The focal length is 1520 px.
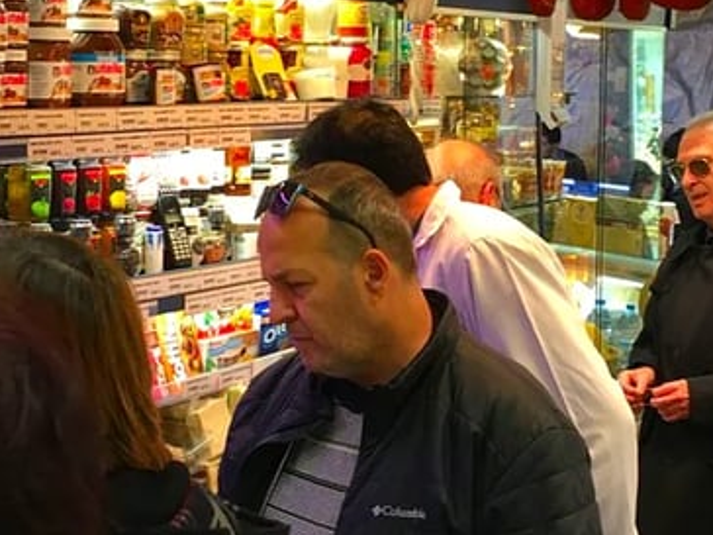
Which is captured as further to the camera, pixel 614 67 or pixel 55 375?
pixel 614 67

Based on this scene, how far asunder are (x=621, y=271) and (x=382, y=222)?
4.45 m

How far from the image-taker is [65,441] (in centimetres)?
107

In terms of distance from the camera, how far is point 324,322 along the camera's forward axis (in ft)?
7.22

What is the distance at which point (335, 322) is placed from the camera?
7.22 ft

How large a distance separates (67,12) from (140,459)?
2.17 meters

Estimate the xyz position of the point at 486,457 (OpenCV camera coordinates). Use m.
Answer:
(0.18, 0.27, 2.14)

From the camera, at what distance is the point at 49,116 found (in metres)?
3.42

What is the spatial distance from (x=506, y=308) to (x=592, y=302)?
317 centimetres

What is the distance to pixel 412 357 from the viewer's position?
223 cm

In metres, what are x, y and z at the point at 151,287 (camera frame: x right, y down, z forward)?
(-0.51, 0.05, 3.83)

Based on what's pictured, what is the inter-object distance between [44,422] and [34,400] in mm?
16

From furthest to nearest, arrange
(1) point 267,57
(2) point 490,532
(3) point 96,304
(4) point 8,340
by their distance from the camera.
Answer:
(1) point 267,57 > (2) point 490,532 > (3) point 96,304 > (4) point 8,340

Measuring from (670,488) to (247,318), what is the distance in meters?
1.26

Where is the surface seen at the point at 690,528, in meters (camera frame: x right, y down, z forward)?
(0.87, 0.68, 3.94)

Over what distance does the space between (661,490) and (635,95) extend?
342 cm

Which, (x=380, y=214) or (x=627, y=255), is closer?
(x=380, y=214)

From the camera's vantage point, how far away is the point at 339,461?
223 centimetres

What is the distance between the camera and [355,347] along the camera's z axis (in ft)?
7.21

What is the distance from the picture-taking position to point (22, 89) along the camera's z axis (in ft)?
11.1

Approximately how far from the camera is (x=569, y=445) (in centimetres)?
219

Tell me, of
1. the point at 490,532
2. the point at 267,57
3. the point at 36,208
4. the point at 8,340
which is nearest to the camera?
the point at 8,340

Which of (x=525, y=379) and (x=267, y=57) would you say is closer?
(x=525, y=379)
